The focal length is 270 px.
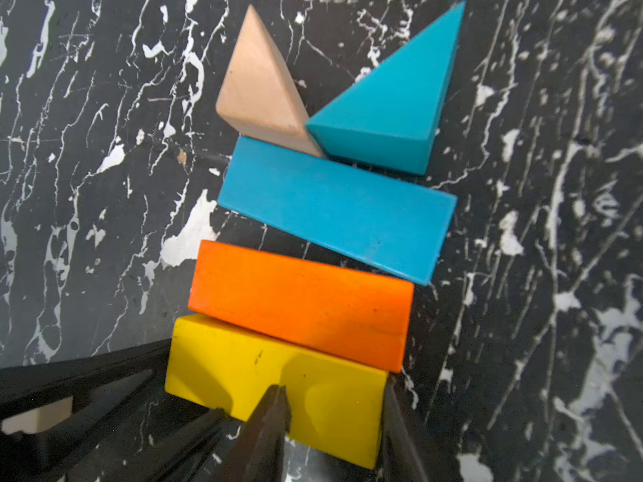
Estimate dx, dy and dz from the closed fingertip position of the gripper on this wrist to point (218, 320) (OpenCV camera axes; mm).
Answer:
(-42, -25, 5)

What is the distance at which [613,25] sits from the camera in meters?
0.087

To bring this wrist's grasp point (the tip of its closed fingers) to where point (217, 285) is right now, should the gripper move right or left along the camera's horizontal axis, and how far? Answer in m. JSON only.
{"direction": "left", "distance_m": 0.042}

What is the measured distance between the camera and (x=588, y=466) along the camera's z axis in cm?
7.8

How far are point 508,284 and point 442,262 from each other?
0.073ft

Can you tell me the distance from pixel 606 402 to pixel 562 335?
0.81 inches

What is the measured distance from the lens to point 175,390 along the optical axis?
98mm

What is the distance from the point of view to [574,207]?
0.086 metres

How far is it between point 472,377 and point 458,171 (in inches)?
2.70

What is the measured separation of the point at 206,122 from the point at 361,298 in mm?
117

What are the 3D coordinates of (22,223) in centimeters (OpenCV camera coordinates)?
(-19.3, -1.0, 18.4)

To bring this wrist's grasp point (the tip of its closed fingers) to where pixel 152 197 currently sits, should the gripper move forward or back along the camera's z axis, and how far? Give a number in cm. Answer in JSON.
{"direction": "forward", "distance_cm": 5.4}

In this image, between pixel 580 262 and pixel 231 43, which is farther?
pixel 231 43

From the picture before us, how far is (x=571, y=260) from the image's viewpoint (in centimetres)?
8.4

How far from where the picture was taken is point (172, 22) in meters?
0.157

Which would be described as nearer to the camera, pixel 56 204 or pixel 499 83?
pixel 499 83

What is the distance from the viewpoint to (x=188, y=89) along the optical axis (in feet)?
0.486

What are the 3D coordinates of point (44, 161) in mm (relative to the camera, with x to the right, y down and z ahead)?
(-178, -48, 183)

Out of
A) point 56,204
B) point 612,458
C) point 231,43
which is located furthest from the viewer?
point 56,204

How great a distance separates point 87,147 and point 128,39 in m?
0.065

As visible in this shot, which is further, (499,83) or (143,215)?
(143,215)

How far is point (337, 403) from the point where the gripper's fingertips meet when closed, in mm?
14

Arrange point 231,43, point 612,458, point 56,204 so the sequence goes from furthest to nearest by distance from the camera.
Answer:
point 56,204
point 231,43
point 612,458

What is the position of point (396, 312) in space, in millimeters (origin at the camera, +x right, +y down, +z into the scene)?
(23, 20, 80)

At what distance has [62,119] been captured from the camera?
0.181m

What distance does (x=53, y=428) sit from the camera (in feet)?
0.302

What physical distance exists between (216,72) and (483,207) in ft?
0.462
